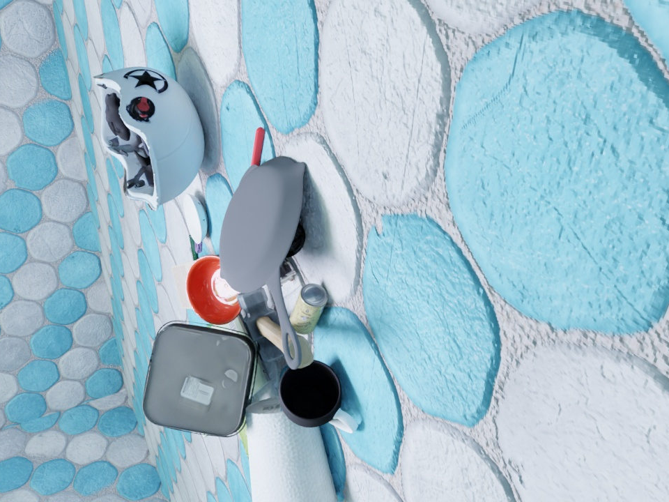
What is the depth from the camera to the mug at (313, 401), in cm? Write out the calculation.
Edges: (283, 373), (356, 429)
Actual size across the line of sight ≈ 12.7 cm
Size in pixels = √((356 - 283)² + (429 - 373)²) = 92 px
Focal length ≈ 640 px
Distance from the camera = focal length × actual size / size in pixels = 640 × 12.7 / 92 = 88.3 cm
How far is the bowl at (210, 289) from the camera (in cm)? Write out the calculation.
Edges: (195, 260), (228, 323)
Actual size across the line of sight ≈ 13.0 cm
Size in pixels = √((228 - 195)² + (323 - 260)²) = 71 px
Distance from the camera = focal length × actual size / size in pixels = 640 × 13.0 / 71 = 117.2 cm
